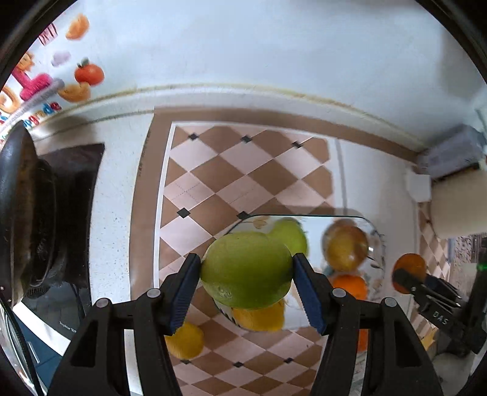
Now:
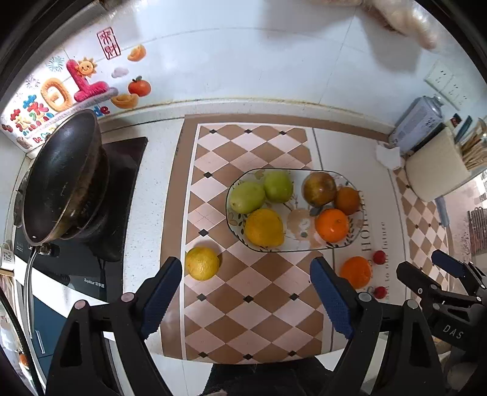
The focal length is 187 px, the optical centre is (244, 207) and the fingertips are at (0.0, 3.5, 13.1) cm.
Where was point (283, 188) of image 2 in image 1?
[295, 252]
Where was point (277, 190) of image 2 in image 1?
[288, 258]
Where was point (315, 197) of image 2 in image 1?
[344, 266]
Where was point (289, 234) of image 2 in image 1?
[292, 302]
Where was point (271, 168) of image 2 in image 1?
[278, 210]
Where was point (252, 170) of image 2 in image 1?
[250, 215]
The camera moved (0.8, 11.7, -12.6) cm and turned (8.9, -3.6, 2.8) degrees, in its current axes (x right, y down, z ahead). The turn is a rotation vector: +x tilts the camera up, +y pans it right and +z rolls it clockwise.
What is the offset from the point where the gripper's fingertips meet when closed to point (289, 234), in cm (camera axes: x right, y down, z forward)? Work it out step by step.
Match in image 1: (292, 302)
Lens distortion: too large to triangulate
Estimated depth ≈ 33.3 cm
Right of the camera ≈ 8.2 cm
Down from the camera ≈ 5.0 cm
From the fingertips = (right, down, depth) - fingertips = (8.2, 5.0, 33.3) - (0.0, 3.5, 13.1) = (8.2, 1.5, 20.2) cm
If I closed now, would that point be between the fingertips? no
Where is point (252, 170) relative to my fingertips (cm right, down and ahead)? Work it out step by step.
Match in image 1: (250, 215)
Lens distortion: small
Without the rotation = (250, 215) rotated by (-8.9, 3.6, -2.8) degrees = (263, 244)
Shift in y = 244 - 170 = 74 px
Pixels from centre = 244 - 207 = 37 px
Depth = (focal length × move down - pixels from centre × move ahead) / shift = (187 × 11.7 - 37 × (-12.6)) / 74 = (2187.9 - (-466.2)) / 74 = 2654.1 / 74 = 35.9 cm
Right of the camera = (x - centre x) × depth / focal length = (252 - 244) × 35.9 / 187 = 1.5 cm
Down from the camera = (y - centre y) × depth / focal length = (170 - 207) × 35.9 / 187 = -7.1 cm
From the fingertips = (right, down, depth) - fingertips = (1.5, -7.1, 35.9) - (0.0, 3.5, 13.1) = (1.5, -10.6, 22.8) cm
If I closed now, would that point be between the fingertips? no
